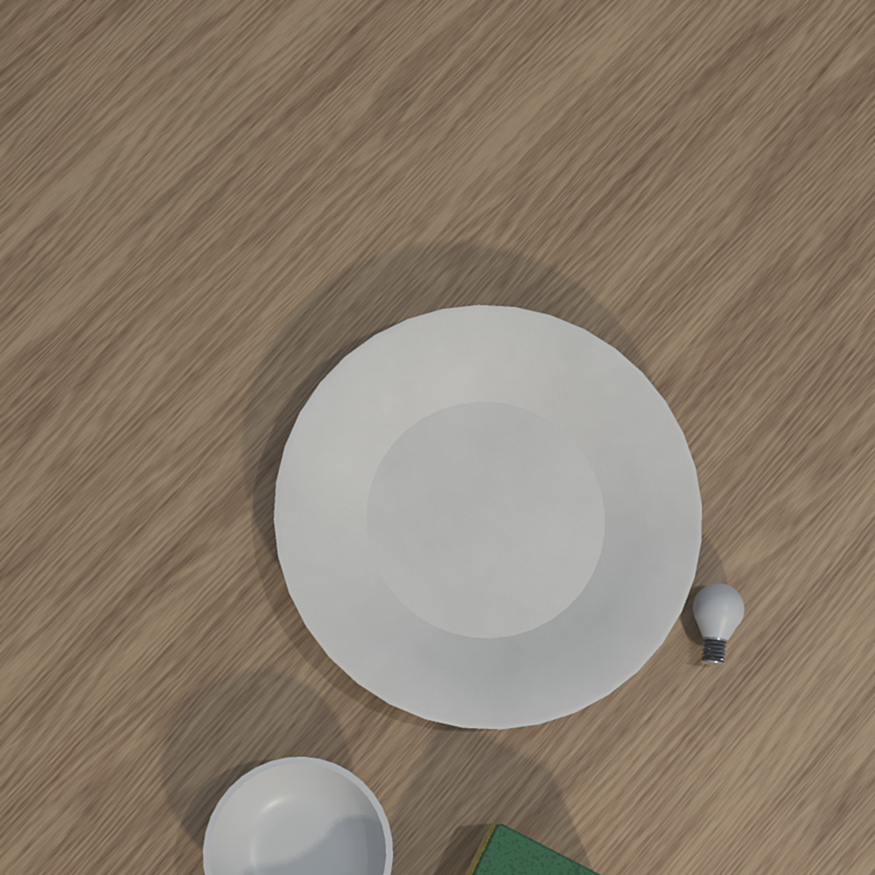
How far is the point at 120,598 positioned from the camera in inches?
32.39

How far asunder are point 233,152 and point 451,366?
15.7cm

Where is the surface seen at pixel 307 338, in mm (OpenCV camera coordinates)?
(-64, -49, 855)

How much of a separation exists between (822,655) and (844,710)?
28mm

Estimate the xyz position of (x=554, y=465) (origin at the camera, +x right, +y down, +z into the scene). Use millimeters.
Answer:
(57, 14, 845)

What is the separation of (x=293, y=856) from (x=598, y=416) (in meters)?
0.25

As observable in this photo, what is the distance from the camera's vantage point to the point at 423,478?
84.0cm

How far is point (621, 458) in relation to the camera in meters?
0.84

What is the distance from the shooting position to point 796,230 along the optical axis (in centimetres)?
88.3

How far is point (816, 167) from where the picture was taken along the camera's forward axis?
2.924 feet

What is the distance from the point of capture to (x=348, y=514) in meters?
0.83

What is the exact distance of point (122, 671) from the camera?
32.11 inches

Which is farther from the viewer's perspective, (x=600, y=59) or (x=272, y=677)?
(x=600, y=59)

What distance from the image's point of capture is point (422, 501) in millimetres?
838

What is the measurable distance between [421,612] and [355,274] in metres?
0.17

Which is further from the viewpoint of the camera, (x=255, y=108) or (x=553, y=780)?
(x=255, y=108)
